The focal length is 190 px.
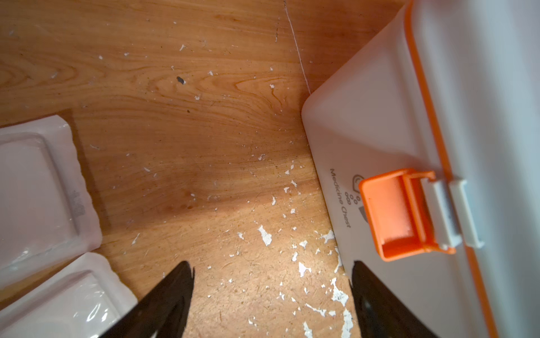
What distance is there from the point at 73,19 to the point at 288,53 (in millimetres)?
191

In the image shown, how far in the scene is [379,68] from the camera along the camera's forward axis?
0.374 feet

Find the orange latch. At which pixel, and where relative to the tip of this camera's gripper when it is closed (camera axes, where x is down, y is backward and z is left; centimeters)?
(394, 214), offset (-2.2, -1.9, -7.3)

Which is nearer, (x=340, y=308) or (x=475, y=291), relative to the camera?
(x=475, y=291)

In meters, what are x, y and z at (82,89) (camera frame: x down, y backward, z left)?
(-0.055, -0.149, 0.150)

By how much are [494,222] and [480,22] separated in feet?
0.271

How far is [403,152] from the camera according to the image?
0.380ft

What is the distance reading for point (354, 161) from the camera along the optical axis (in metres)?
0.157

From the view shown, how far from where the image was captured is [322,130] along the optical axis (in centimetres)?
18.5

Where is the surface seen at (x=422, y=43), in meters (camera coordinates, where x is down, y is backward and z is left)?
(-0.055, -0.092, -0.072)

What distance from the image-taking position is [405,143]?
0.114 m

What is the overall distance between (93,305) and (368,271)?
0.186 meters

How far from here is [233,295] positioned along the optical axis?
173 millimetres

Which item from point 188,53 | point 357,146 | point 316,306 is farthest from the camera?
point 316,306

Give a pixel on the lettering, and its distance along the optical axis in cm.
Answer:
(340, 197), 18.7 cm

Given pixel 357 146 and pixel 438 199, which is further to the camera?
pixel 357 146

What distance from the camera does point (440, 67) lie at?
0.089 m

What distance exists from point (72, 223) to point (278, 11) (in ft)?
0.877

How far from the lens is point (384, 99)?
11.7 cm

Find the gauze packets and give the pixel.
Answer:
(37,190)
